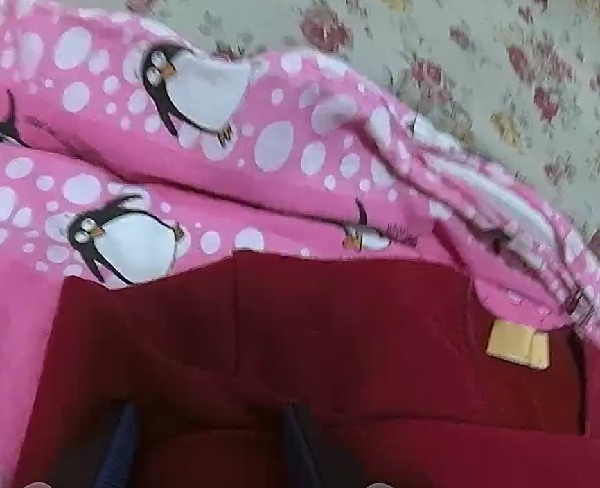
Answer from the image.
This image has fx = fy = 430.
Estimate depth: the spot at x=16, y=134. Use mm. about 184 mm
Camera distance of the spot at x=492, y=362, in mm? about 190 mm
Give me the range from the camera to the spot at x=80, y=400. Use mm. about 103 mm
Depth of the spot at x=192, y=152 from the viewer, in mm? about 185 mm
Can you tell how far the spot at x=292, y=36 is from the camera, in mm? about 207 mm
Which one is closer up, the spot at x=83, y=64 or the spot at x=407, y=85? the spot at x=83, y=64
